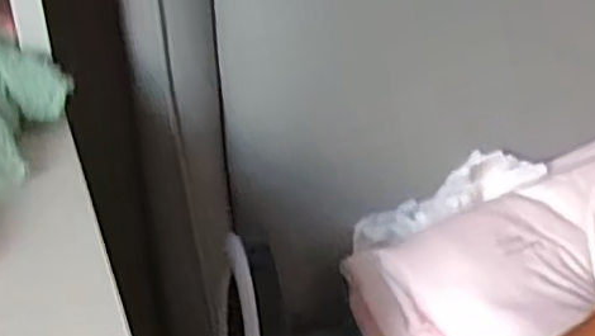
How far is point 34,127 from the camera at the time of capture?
1.500ft

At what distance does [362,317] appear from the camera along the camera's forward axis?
68.8cm

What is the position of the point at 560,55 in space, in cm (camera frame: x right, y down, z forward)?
(24.5, -10.4, 78.1)

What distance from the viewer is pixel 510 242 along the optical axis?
594mm

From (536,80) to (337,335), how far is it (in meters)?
0.311

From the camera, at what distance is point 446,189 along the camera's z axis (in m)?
0.663

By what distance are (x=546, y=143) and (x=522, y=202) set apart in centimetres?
22.4

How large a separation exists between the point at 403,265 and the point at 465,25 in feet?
0.776

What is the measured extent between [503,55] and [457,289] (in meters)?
0.277

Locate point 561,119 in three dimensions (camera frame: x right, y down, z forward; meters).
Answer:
(0.264, -0.046, 0.829)

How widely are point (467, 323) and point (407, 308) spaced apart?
0.066 m

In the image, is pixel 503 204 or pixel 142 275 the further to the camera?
pixel 142 275

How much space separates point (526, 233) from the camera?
0.601 metres

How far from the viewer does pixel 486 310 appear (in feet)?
1.809

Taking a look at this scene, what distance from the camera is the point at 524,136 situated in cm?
82.4

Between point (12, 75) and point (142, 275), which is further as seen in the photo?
point (142, 275)

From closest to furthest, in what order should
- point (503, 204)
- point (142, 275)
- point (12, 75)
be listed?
point (12, 75), point (503, 204), point (142, 275)

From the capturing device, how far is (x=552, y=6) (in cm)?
74.0

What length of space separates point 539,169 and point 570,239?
0.302ft

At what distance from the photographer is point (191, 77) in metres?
0.768

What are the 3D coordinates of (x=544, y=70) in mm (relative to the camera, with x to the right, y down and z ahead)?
(234, -90, 787)

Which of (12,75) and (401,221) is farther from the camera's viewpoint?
(401,221)

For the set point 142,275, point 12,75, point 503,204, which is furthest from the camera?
point 142,275
